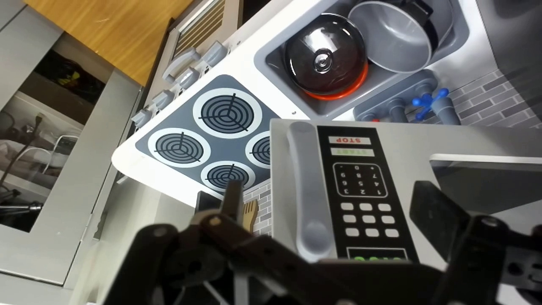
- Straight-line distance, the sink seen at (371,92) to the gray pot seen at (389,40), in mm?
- The distance is about 90 millimetres.
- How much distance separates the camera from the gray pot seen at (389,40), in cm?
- Its depth is about 50.0 centimetres.
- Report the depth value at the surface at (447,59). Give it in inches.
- I'd estimate 18.8 inches.
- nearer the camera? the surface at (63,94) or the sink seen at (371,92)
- The sink seen at (371,92) is closer to the camera.
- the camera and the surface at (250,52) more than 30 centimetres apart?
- Yes
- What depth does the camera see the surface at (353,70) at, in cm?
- The camera is 48.5 centimetres from the surface at (353,70).
